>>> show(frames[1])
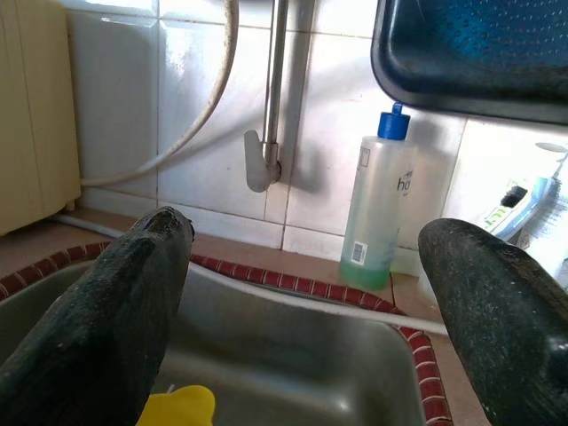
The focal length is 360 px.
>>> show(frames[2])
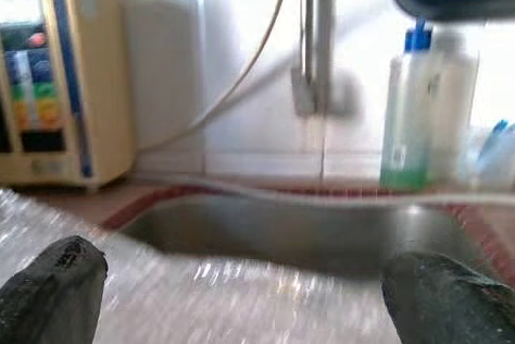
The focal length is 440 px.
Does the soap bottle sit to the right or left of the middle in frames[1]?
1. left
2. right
2. right
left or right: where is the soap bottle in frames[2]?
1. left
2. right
2. right
